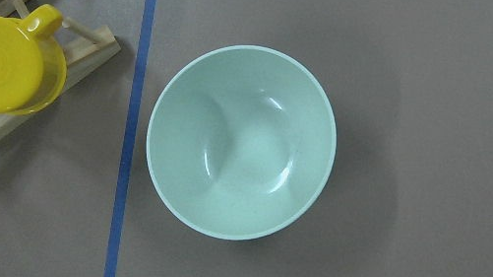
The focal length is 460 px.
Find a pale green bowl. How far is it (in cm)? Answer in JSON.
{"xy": [241, 140], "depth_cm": 36.7}
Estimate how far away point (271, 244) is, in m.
0.36
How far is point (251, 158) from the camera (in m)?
0.36
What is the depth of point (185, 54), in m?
0.39
